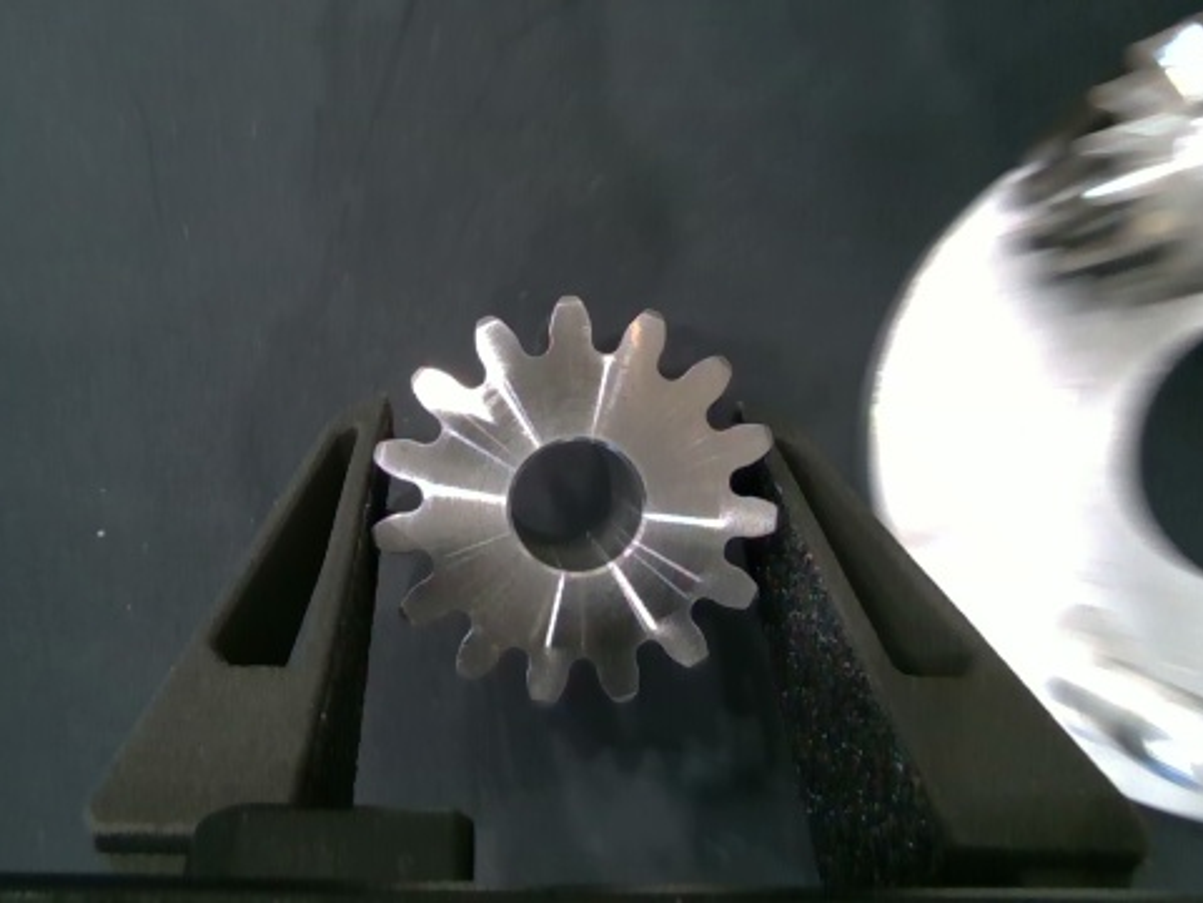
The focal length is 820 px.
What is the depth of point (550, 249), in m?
0.174
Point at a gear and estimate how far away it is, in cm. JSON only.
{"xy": [582, 588], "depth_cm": 9.9}
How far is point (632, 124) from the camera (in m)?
0.172
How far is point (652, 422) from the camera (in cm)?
9.9
